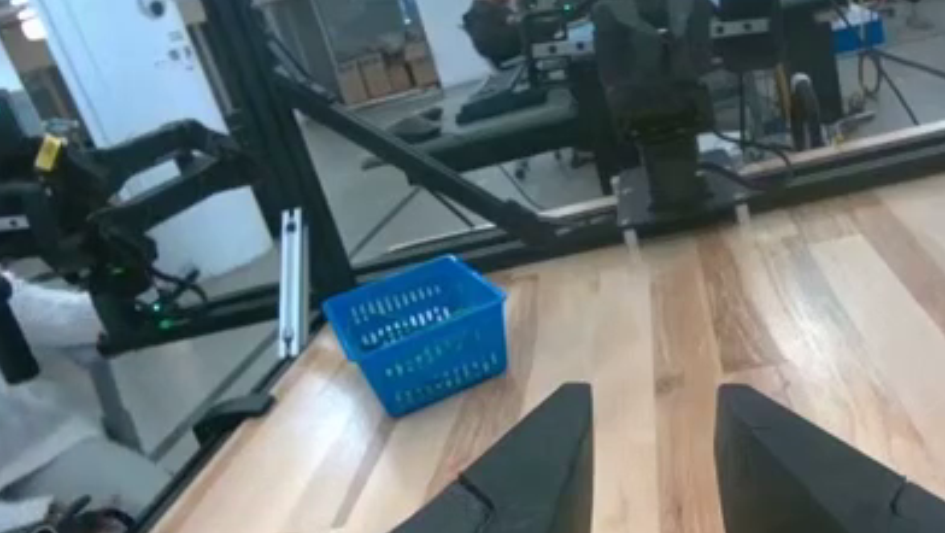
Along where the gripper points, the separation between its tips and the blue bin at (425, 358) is 381 mm.
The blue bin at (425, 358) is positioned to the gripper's left.
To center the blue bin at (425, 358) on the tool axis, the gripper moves 116 mm left and 182 mm down.
